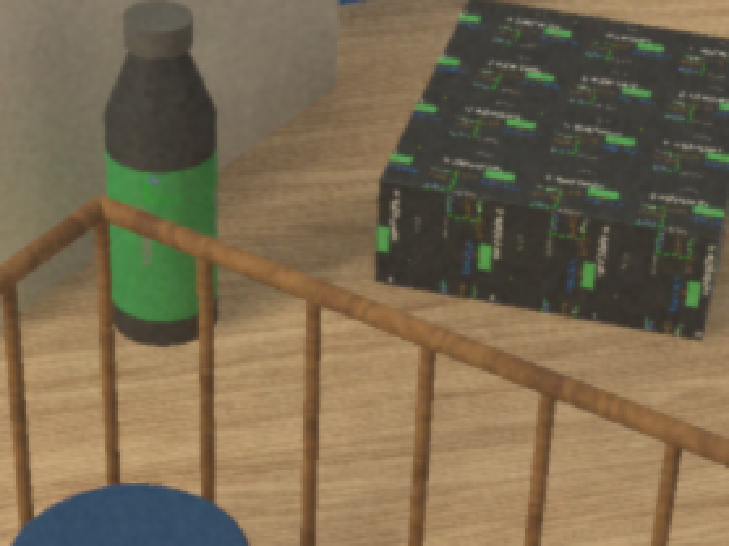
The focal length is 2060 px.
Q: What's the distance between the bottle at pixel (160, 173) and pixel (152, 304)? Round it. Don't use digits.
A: seven centimetres
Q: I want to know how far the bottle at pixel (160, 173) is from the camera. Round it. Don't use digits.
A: ninety-one centimetres
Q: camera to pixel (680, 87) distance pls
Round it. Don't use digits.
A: one hundred six centimetres
